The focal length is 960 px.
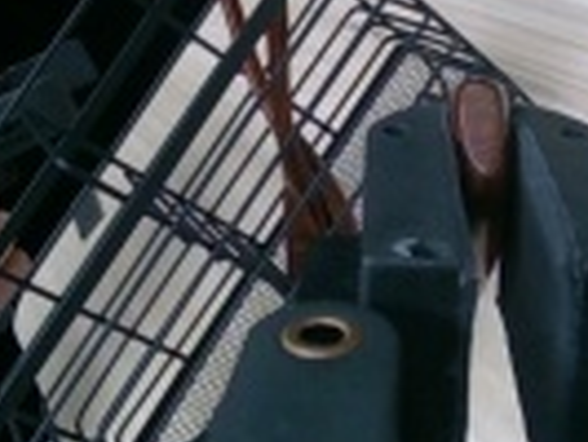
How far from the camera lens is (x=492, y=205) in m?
0.101

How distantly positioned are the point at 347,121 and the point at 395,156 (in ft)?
1.142

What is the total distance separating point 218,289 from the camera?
477 millimetres

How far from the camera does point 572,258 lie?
0.244 feet

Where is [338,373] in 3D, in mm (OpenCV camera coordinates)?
(3, 10, 66)

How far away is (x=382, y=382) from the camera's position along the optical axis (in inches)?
2.58

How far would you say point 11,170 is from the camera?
44.6cm

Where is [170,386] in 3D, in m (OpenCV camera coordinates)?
(-0.054, 0.073, 0.450)

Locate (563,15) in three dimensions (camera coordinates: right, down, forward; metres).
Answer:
(0.110, -0.084, 0.379)

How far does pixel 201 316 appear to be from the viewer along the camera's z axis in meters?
0.480

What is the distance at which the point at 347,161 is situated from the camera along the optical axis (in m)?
0.444

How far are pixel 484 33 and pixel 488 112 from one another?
31.6 centimetres

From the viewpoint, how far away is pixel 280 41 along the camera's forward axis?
0.298 m

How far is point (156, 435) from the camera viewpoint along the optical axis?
1.457 ft

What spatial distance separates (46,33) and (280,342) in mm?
1153

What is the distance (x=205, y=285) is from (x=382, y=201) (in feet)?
1.345
